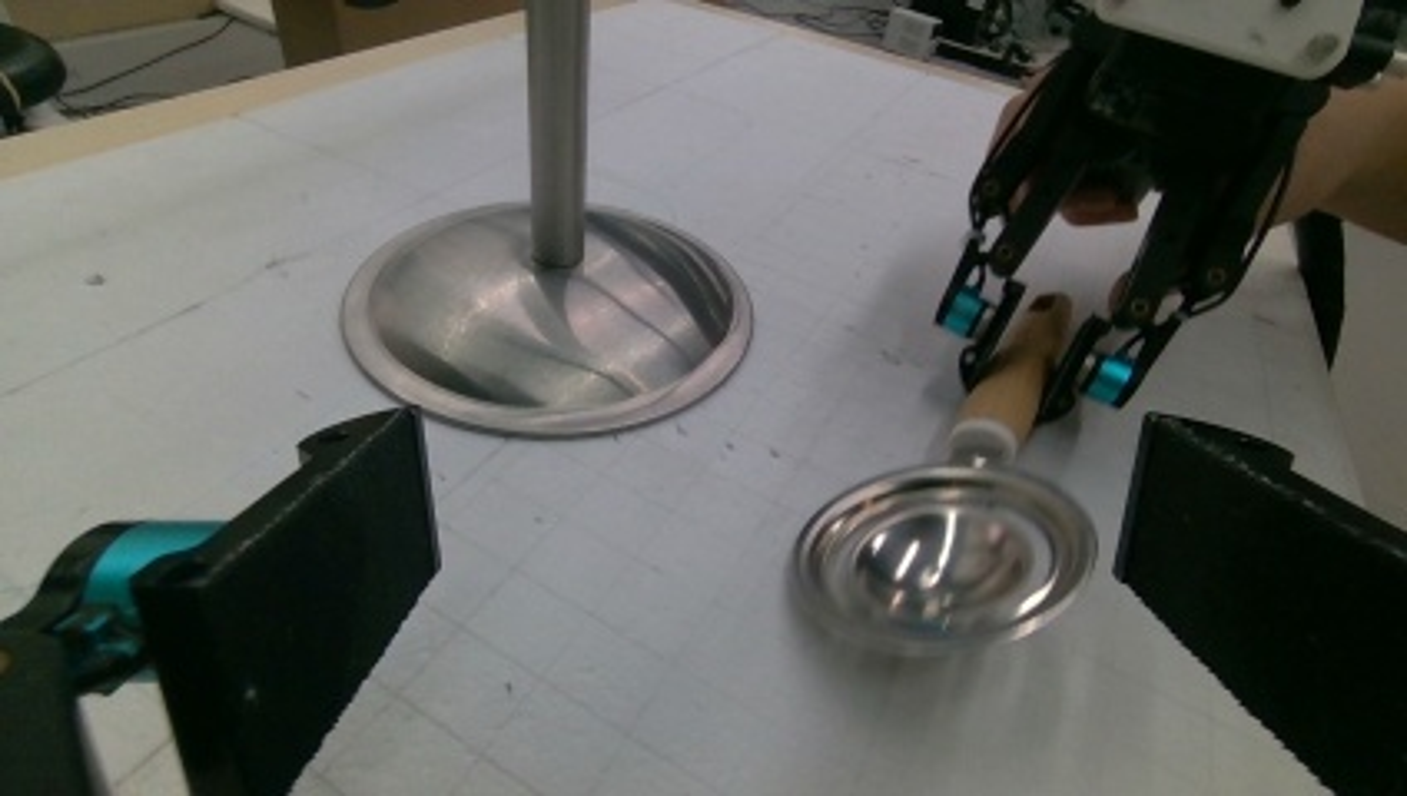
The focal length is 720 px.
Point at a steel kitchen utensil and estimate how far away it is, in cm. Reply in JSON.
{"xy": [944, 555], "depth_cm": 18.8}
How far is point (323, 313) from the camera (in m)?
0.249
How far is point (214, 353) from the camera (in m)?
0.227
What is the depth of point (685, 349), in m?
0.256
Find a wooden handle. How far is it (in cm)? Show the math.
Pixel: (1003, 399)
Edge pixels: (997, 352), (1049, 374)
Size in the image = √((1049 - 997)² + (374 - 352)²) = 56 px
True size ≈ 1.8 cm
Distance from the camera = focal length × true size / size in the image = 720 × 1.8 / 56 = 23.1 cm
